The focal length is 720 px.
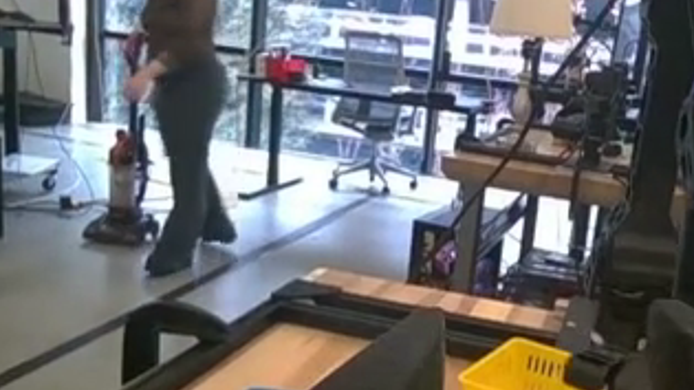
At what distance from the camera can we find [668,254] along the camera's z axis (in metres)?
0.617

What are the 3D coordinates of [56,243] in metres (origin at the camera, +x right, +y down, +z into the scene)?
(-1.370, 0.237, 3.766)

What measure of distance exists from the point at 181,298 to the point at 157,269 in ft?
1.167

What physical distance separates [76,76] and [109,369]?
334.1 cm

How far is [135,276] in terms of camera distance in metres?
3.392

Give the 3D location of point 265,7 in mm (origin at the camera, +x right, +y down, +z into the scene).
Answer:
(-543, -1313, 5236)

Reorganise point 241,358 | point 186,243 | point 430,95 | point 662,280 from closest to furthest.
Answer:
point 662,280
point 241,358
point 186,243
point 430,95

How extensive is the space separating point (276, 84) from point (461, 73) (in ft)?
4.128

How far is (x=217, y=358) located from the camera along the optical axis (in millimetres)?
694

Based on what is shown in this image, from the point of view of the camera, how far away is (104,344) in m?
2.737

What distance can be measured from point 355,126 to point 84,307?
2.433 meters

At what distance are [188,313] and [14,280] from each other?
2870 mm

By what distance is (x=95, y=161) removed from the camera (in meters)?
4.922

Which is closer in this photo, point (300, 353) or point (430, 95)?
point (300, 353)

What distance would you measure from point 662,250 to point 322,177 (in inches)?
182.31

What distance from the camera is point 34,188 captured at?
4438mm

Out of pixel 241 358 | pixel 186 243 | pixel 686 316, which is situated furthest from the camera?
pixel 186 243

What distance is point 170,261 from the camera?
3.493m

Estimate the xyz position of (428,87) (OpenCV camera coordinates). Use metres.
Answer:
(0.556, -0.723, 4.790)

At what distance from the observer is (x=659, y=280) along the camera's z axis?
0.625m

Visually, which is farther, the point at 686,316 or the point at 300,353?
the point at 300,353

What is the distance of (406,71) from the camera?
15.954 ft

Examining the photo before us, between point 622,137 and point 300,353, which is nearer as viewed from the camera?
point 300,353
